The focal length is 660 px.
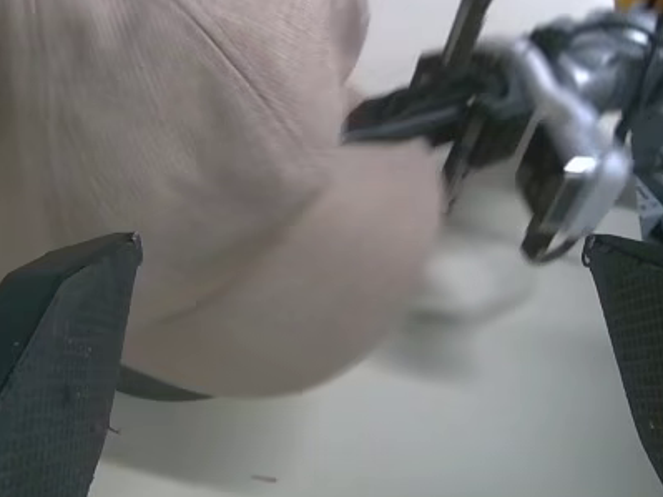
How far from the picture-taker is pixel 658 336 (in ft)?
0.282

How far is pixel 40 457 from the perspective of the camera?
2.65 inches

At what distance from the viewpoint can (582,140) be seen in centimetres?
29.1

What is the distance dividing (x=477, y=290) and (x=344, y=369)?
164 millimetres

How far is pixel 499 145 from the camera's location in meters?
0.327

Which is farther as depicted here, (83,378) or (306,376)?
(306,376)

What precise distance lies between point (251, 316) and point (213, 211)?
0.192 ft

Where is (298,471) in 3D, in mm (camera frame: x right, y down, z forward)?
(-16, 106, 321)

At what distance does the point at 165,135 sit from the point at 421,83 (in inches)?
7.03

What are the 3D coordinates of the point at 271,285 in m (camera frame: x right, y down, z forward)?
(-0.021, 0.012, 0.230)

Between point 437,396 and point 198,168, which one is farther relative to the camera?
point 437,396

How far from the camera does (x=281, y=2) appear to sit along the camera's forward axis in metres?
0.189

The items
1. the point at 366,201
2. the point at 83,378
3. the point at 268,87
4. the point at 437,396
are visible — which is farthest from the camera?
the point at 437,396

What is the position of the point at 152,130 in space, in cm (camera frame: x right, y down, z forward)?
(-5.0, -3.3, 17.7)

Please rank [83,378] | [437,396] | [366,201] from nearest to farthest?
[83,378] < [366,201] < [437,396]

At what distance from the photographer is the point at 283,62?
0.183m

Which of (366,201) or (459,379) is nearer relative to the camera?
(366,201)

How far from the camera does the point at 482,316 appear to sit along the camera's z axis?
0.390 meters

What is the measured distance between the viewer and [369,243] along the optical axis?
0.806 feet

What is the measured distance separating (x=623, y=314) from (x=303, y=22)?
134mm

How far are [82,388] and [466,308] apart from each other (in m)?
0.333

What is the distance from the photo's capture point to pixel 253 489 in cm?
31.3
